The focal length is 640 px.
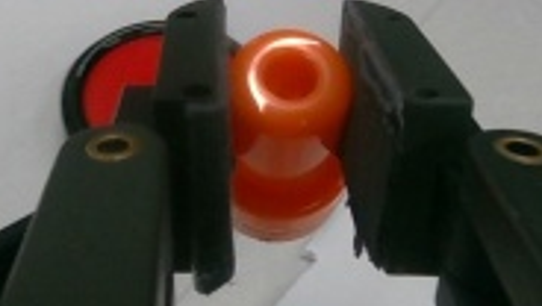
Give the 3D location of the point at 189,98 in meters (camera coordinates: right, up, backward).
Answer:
(-0.010, 0.007, -0.081)

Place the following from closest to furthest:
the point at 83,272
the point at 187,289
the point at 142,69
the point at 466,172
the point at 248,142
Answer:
the point at 83,272 < the point at 466,172 < the point at 248,142 < the point at 187,289 < the point at 142,69

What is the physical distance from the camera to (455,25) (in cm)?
26.5

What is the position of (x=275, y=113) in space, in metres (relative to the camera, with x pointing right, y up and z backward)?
(0.001, 0.006, -0.099)

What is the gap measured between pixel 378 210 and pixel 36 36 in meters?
0.167

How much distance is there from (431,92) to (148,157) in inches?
1.50

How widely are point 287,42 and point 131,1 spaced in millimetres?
149

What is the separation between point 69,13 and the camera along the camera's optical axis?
0.743ft

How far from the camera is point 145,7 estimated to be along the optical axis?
236 millimetres

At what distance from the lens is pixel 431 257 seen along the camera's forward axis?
3.59 inches

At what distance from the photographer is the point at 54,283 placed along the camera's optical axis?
0.185ft

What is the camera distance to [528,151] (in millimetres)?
80

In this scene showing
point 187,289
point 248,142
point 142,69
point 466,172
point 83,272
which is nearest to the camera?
point 83,272

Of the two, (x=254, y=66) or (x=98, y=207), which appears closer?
(x=98, y=207)

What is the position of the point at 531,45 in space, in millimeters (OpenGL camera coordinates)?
(107, 45, -267)

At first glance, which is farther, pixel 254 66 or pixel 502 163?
pixel 254 66

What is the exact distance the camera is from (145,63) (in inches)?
8.04

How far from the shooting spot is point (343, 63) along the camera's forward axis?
4.13 inches

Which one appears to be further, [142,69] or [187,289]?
[142,69]

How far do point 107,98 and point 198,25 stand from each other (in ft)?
0.330

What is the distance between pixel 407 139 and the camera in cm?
8.4

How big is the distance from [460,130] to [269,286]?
0.107m

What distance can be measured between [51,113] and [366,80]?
0.134 meters
